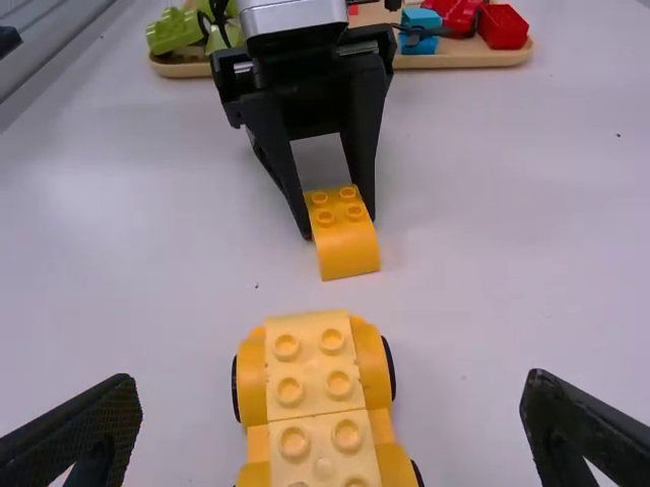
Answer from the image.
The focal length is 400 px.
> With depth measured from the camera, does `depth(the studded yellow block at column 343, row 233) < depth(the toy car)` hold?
No.
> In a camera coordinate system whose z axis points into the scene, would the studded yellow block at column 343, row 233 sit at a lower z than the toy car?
No.
